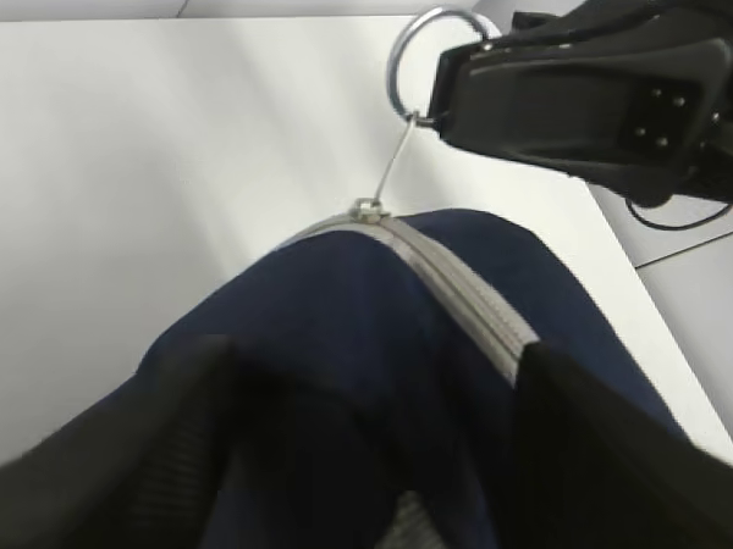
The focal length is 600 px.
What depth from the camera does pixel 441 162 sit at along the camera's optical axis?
52.3 centimetres

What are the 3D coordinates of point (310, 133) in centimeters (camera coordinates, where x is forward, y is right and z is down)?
(44.3, -4.1, -10.5)

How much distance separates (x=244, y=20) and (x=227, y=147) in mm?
122

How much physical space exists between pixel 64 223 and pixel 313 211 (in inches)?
6.17

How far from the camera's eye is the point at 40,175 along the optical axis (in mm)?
316

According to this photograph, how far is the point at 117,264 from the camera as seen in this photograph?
322 mm

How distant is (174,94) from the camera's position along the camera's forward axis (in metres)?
0.385

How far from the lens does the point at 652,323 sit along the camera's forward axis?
0.621 meters

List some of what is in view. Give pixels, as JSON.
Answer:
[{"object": "lunch bag", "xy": [351, 314]}]

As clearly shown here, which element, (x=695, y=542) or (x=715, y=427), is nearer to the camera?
(x=695, y=542)

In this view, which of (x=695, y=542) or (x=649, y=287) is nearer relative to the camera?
(x=695, y=542)

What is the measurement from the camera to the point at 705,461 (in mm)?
78

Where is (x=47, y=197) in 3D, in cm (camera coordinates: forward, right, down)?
(31.4, -16.5, -4.0)

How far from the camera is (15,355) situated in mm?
278

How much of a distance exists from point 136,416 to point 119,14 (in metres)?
0.394

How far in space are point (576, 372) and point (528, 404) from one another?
12mm

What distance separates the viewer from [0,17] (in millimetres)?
346

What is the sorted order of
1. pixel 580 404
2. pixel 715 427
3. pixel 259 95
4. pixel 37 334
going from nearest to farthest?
pixel 580 404 < pixel 37 334 < pixel 259 95 < pixel 715 427
